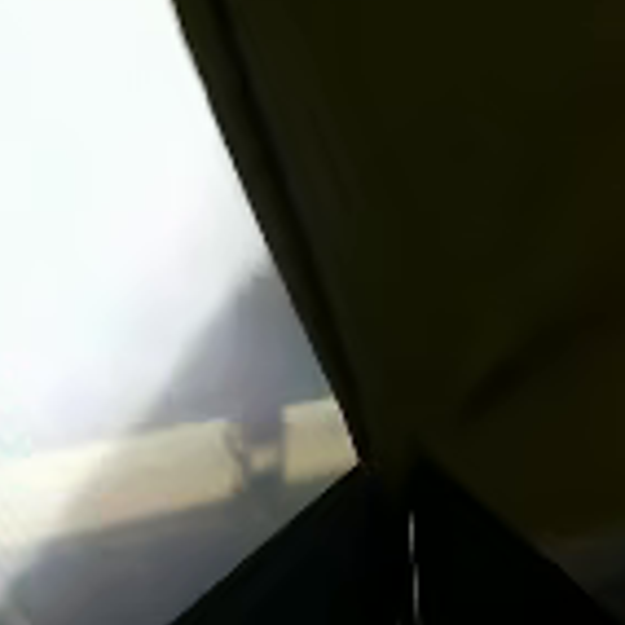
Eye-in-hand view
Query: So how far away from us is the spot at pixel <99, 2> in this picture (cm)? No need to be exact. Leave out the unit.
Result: 21
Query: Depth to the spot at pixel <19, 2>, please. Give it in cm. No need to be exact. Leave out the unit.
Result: 21
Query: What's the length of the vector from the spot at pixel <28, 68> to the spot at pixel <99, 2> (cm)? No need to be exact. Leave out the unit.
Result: 2
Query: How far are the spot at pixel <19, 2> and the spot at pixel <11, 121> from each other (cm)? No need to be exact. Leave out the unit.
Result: 2
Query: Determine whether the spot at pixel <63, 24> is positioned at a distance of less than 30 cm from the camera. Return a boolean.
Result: true
